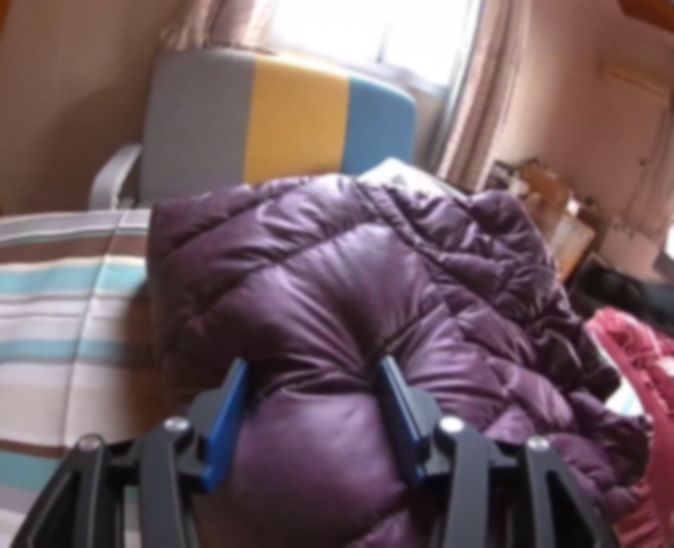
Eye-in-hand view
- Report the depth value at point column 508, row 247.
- The depth of point column 508, row 247 is 19cm.
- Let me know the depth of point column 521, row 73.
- The picture puts point column 521, row 73 at a depth of 144cm.
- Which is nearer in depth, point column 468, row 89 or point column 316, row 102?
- Between point column 468, row 89 and point column 316, row 102, the one closer to the camera is point column 316, row 102.
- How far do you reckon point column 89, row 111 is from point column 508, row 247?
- The distance from point column 89, row 111 to point column 508, row 247 is 151cm.
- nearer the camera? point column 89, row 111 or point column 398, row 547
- Checking point column 89, row 111 against point column 398, row 547, the one with less depth is point column 398, row 547.
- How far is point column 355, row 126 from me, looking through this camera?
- From where the picture was taken, point column 355, row 126 is about 113cm away.
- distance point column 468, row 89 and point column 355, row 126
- The straight-line distance between point column 468, row 89 and point column 355, row 126 is 74cm.
